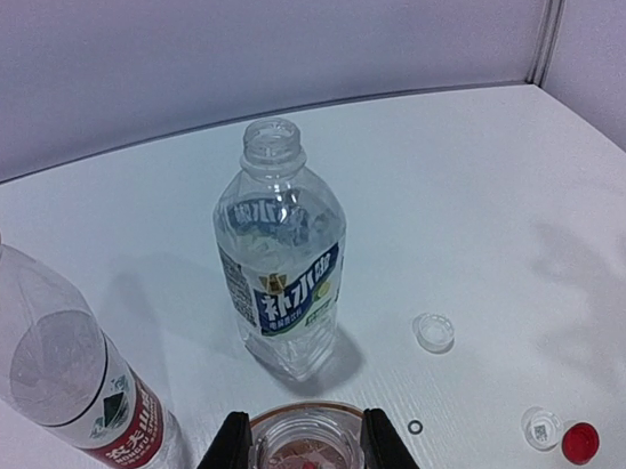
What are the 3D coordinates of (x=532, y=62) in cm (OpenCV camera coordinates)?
(47.5, -36.1, 69.1)

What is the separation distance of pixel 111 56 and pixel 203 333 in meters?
0.388

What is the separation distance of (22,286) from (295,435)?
115 millimetres

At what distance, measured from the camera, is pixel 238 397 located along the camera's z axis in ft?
0.928

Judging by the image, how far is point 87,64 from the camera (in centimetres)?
43.3

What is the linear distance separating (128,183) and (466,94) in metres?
0.568

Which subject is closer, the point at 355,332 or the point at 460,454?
the point at 460,454

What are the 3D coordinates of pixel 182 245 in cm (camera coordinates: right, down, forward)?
(-13.5, 1.2, 39.0)

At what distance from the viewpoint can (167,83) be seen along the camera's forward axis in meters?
0.499

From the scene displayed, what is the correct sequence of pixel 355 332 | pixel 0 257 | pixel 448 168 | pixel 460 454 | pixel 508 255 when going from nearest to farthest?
pixel 0 257 < pixel 460 454 < pixel 355 332 < pixel 508 255 < pixel 448 168

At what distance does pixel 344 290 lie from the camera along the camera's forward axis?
355 mm

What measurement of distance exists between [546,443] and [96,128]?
25.65 inches

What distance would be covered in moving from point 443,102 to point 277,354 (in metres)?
0.514

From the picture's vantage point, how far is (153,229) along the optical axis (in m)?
0.405

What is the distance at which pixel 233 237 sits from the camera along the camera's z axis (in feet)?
0.673

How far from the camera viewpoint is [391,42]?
22.55 inches

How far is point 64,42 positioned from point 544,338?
647mm

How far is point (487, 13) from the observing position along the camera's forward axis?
584mm

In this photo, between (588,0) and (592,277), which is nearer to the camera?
(592,277)

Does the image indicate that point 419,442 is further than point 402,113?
No

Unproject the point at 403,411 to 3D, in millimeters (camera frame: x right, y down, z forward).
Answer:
(71, 135, 275)

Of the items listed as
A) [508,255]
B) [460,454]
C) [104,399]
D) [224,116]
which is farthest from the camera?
[224,116]

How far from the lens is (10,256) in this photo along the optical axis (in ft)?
0.382
